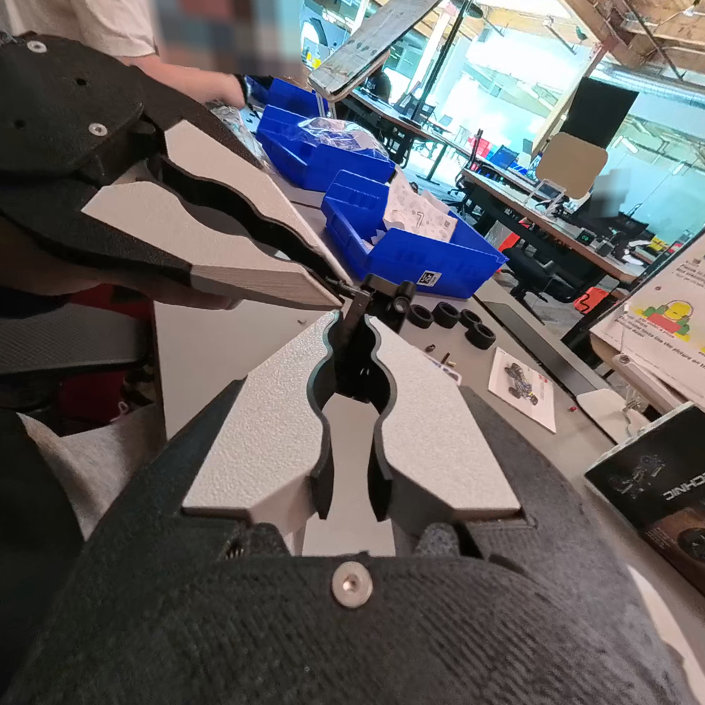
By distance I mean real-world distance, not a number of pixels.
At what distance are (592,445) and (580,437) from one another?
18 millimetres

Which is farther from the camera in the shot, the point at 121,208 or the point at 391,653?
the point at 121,208

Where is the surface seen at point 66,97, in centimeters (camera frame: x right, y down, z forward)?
(-10.7, -9.6, 12.6)

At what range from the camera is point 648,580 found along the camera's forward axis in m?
0.34

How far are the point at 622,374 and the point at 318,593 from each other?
0.58m

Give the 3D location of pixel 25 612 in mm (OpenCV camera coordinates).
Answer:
(-150, 118, 159)

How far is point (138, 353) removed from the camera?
33.2cm

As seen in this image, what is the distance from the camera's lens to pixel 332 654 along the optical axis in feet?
0.14

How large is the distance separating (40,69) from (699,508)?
56.7 centimetres

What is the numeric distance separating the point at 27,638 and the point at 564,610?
0.724 feet

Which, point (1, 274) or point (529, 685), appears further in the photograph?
point (1, 274)

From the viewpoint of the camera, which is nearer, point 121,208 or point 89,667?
point 89,667

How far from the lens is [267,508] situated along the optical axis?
0.07 metres

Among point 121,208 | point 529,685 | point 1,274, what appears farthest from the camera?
point 1,274

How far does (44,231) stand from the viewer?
112mm

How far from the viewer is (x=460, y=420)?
8.2 centimetres

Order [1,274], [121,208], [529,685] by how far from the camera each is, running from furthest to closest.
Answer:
[1,274] → [121,208] → [529,685]

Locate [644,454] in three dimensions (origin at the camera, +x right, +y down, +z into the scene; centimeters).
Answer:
(31.0, 10.7, 36.6)

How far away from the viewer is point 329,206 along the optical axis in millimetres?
601

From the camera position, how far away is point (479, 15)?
3.66 meters

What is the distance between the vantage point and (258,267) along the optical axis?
13.7 centimetres

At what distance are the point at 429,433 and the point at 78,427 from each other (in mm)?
917

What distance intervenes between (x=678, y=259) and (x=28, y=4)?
113.9 cm
